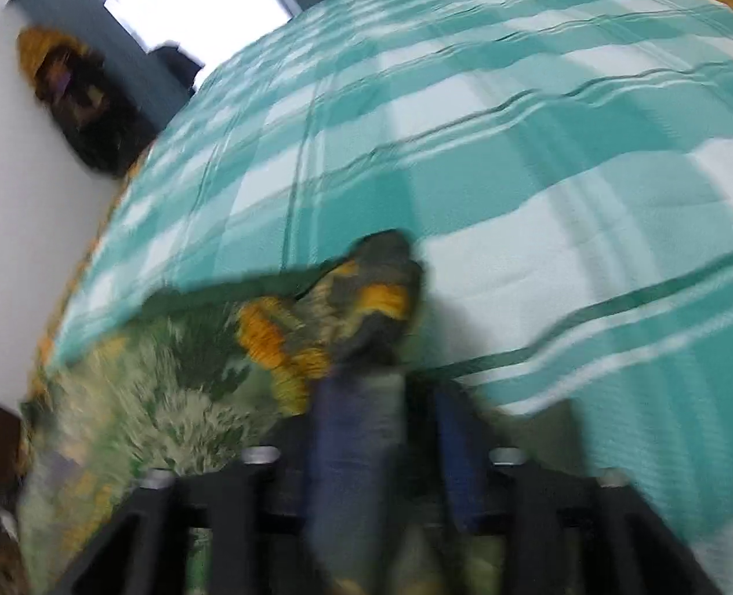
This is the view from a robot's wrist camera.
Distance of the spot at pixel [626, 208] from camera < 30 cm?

Yes

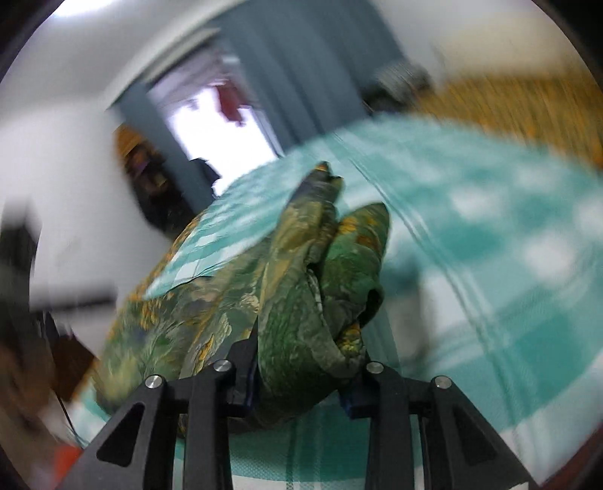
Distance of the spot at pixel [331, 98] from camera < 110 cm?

No

